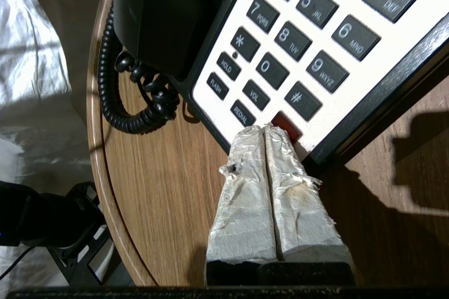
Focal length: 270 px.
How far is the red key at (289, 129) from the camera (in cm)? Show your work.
Real span ≈ 1.5 cm
Opposite edges: (275, 115), (298, 139)
Span in the image = √((298 − 275)² + (139 − 115)²) = 33 px
Depth = focal length × real span ÷ span in the image = 270 × 1.5 ÷ 33 = 12.3 cm
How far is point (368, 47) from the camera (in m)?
0.094
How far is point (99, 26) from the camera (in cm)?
26.1
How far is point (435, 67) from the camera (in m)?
0.093
